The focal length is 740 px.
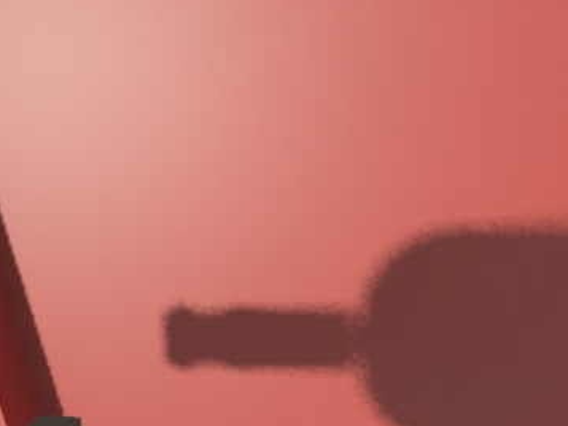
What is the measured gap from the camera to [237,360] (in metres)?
0.197

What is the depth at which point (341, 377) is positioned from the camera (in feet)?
0.643

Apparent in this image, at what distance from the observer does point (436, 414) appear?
0.647ft

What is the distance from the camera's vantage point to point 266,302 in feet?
0.629

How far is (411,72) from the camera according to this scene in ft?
0.566

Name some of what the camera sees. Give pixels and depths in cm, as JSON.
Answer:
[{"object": "tray", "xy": [404, 178], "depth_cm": 18.0}]

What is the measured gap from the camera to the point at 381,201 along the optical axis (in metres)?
0.182

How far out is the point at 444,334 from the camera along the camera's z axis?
0.625ft

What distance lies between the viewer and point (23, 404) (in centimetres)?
19.7

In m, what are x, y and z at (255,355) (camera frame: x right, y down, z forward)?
(-0.007, 0.038, 0.196)
